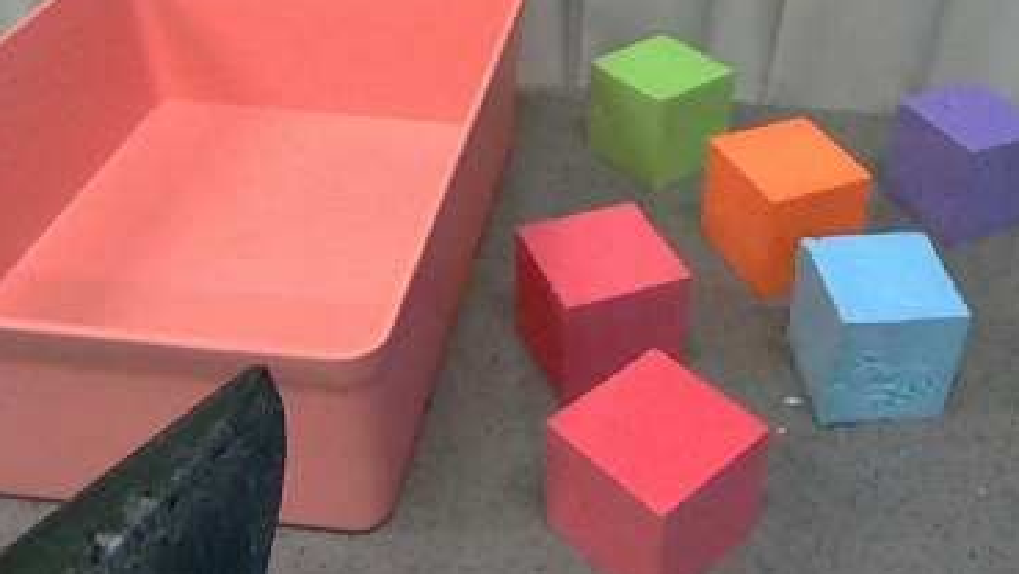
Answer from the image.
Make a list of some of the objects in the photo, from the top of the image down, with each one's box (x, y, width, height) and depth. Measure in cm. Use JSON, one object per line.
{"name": "green cube", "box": [588, 36, 147, 152], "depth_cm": 61.0}
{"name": "orange cube", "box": [701, 119, 172, 179], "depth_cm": 53.6}
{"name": "red cube", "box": [516, 204, 174, 199], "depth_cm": 46.2}

